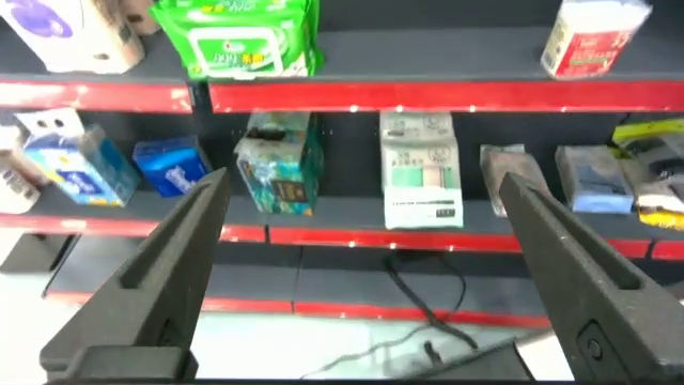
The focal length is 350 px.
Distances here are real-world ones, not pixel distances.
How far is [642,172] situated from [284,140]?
84.9cm

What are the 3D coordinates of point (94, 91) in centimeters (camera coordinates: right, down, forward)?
(-37.6, -17.0, 53.8)

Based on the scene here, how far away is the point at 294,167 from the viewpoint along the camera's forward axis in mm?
704

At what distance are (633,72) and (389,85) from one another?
326 millimetres

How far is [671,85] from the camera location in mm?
461

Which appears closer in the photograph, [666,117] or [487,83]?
[487,83]

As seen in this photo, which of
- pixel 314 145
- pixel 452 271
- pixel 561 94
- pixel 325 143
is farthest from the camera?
pixel 452 271

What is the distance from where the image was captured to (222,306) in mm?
1141

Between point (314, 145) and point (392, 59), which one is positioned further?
point (314, 145)

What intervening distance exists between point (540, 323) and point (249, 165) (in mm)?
1022

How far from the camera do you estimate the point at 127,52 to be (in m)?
0.528

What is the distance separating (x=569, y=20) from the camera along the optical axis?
434 millimetres

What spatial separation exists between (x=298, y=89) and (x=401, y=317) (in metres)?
0.841

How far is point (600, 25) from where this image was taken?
0.413 m

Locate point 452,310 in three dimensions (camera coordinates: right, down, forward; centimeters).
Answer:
(35.8, 34.2, 110.0)

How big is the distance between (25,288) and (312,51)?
158.9cm

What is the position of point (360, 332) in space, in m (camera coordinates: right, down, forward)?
(0.074, 0.434, 1.170)

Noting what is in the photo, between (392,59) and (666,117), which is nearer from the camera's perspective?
(392,59)

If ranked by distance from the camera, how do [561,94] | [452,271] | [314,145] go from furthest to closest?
[452,271] → [314,145] → [561,94]

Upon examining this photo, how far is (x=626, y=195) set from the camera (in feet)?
2.644

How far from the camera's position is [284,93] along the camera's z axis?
51.2 cm

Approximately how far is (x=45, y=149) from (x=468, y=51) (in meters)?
0.862

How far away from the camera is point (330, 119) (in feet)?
3.109
